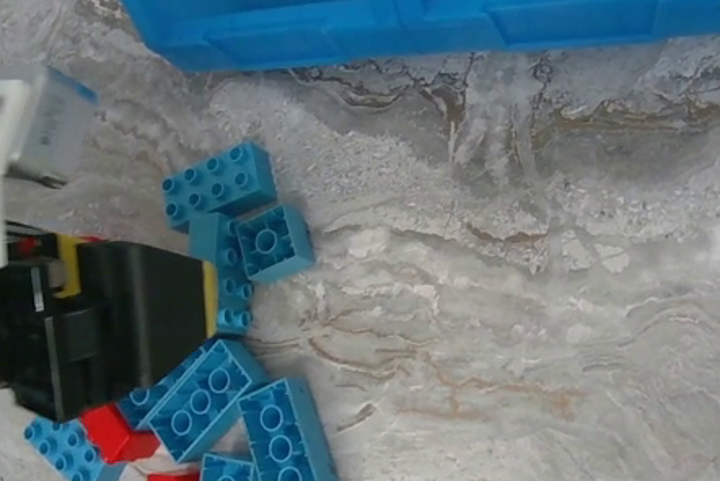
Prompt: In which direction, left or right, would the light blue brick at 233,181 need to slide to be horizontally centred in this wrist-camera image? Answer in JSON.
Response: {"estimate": "right"}

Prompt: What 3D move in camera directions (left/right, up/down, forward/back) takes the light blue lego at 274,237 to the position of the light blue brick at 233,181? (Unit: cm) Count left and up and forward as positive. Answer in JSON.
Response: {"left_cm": 2.5, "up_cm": 3.2, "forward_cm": 1.0}

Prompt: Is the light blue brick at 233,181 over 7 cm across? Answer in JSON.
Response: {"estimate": false}

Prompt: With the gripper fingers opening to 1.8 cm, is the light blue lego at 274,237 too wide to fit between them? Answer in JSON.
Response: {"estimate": true}

